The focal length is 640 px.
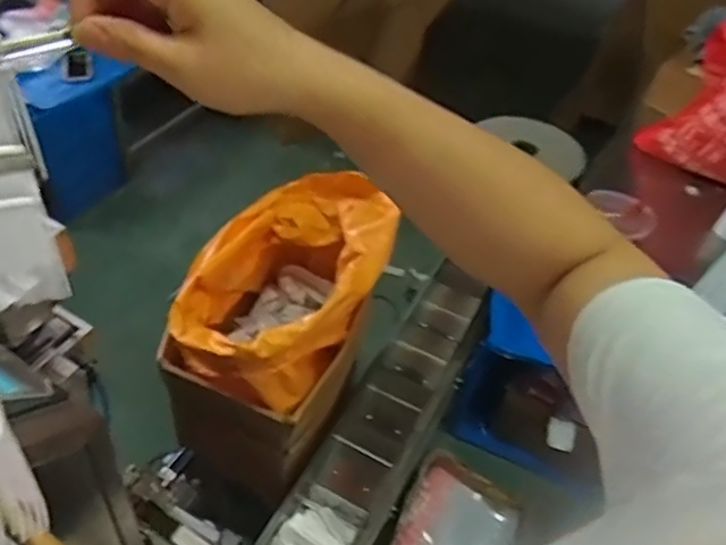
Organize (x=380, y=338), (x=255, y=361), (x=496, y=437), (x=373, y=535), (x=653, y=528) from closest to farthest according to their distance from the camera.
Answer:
(x=653, y=528), (x=255, y=361), (x=373, y=535), (x=496, y=437), (x=380, y=338)

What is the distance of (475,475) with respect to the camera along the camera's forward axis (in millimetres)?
1453

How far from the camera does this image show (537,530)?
4.591 feet

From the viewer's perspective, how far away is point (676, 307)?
35.1cm

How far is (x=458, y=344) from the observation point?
1470 millimetres

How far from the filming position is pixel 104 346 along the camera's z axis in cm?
176.1

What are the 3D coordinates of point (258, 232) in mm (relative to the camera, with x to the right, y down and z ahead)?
(-207, -79, 1239)

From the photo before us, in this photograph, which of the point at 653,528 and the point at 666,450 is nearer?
the point at 653,528

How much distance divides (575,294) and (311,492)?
930 mm

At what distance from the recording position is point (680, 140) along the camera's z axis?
5.041 ft

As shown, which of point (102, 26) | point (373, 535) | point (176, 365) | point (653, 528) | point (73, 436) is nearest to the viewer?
point (653, 528)

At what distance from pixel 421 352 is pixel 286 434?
1.596 feet

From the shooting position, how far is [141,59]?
31.6cm

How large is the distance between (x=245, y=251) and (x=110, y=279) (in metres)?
0.700

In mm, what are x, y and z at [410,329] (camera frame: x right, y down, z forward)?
(103, 131, 1474)

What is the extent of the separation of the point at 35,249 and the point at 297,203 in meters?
1.015

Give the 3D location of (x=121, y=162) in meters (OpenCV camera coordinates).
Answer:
(-0.812, -0.370, 2.084)

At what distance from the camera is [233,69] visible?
32.4 cm

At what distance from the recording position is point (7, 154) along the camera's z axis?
0.229m

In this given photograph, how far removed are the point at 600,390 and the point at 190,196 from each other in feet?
6.550

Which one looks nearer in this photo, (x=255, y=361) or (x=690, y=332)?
(x=690, y=332)

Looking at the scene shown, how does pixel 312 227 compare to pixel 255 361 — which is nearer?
pixel 255 361

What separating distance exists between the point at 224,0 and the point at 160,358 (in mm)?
864
